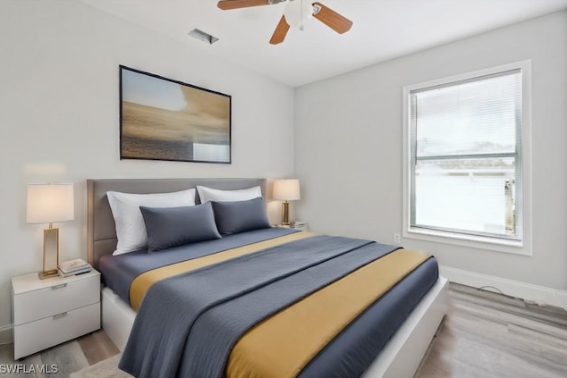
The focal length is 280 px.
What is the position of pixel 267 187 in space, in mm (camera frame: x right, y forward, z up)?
(-233, 4159, 27)

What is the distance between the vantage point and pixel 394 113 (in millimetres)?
3477

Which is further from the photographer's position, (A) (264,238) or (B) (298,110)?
(B) (298,110)

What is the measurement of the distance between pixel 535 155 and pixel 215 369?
319cm

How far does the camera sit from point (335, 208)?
4.07 metres

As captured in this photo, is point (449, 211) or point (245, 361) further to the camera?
point (449, 211)

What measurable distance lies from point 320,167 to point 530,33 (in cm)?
263

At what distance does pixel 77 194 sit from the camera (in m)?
2.35

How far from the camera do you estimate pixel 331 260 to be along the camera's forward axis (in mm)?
2036

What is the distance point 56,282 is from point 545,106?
424 cm

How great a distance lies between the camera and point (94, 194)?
234 centimetres

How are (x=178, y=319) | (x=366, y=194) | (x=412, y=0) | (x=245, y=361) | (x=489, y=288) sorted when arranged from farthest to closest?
1. (x=366, y=194)
2. (x=489, y=288)
3. (x=412, y=0)
4. (x=178, y=319)
5. (x=245, y=361)

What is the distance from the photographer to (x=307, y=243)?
2.49m

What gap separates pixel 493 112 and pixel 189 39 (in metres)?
3.26

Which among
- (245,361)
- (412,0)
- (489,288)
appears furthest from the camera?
(489,288)

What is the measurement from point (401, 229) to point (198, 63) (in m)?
3.12

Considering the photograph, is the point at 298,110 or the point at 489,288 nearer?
the point at 489,288

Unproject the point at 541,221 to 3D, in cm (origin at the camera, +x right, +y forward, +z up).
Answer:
(238, 259, -30)

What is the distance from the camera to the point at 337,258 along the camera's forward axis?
2.07m

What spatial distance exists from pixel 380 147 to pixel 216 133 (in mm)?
2068

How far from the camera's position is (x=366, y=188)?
3.75 meters

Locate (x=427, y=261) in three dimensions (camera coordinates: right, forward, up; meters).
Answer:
(1.13, 2.20, -0.57)

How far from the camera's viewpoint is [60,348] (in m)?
1.92
